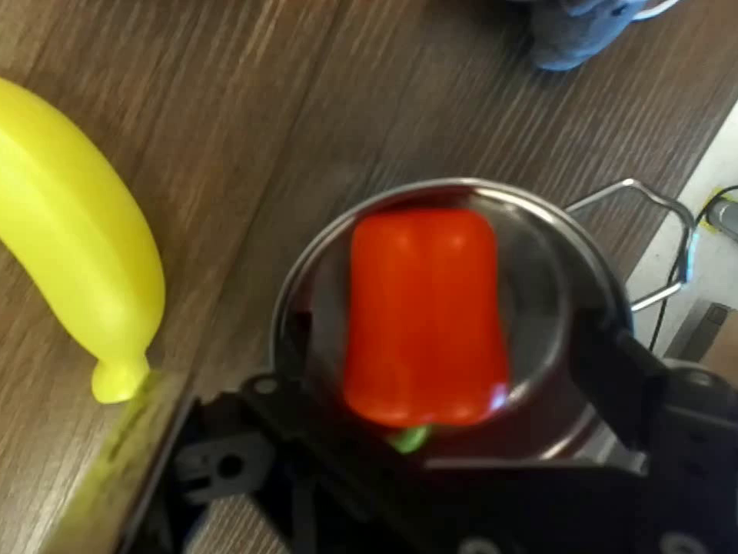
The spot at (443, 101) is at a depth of 184 millimeters.
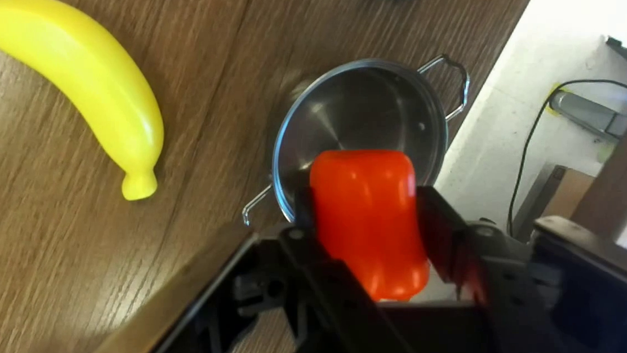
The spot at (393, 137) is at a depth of 231 millimeters.
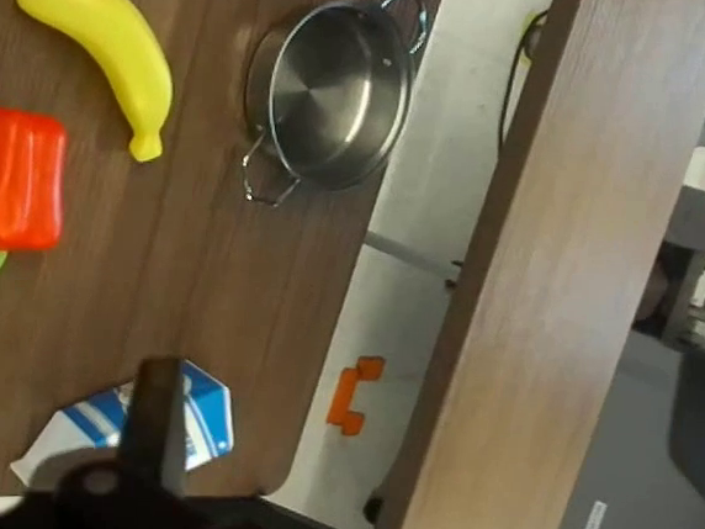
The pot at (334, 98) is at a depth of 498 millimeters.
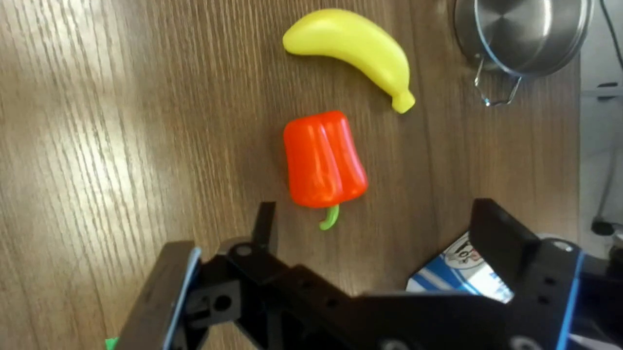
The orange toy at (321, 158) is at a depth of 220 millimeters.
